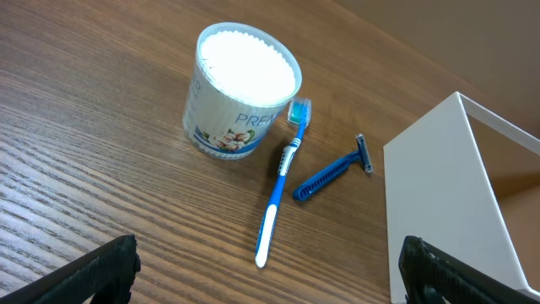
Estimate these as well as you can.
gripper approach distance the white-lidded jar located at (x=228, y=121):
11.7 cm
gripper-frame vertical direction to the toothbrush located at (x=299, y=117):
down
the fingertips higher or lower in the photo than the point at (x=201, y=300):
higher
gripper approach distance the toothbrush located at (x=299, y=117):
21.4 cm
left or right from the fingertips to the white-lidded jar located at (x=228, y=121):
left
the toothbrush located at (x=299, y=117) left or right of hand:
right
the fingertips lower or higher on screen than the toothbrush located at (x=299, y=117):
lower
